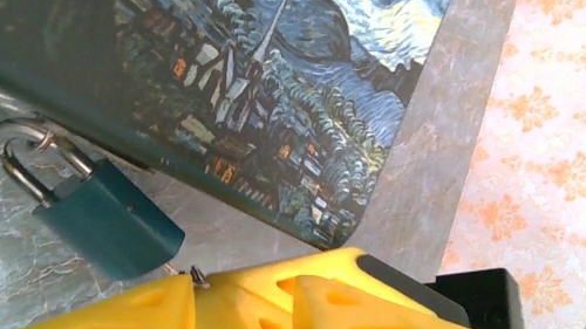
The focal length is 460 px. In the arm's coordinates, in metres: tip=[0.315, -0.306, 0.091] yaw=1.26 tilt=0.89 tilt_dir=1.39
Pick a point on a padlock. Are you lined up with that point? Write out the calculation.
Padlock: at (122, 232)
Going straight down, the gripper lands at: (241, 296)
Gap right in the picture ≈ -0.010 m
Gap up in the picture ≈ 0.011 m
Picture right, in the arm's axes = (cos(yaw), sin(yaw)) = (cos(1.26), sin(1.26)) = (0.306, 0.952)
Picture up, in the arm's axes = (-sin(yaw), cos(yaw)) = (-0.952, 0.306)
Move = gap right × picture right + gap up × picture up = -0.010 × (0.306, 0.952) + 0.011 × (-0.952, 0.306) = (-0.014, -0.006) m
Target = tip + move = (0.315, -0.306) + (-0.014, -0.006) = (0.301, -0.312) m
Distance to move = √((-0.014)² + (-0.006)²) = 0.015 m
Lined up (within 0.02 m)? 0.015 < 0.02, so yes
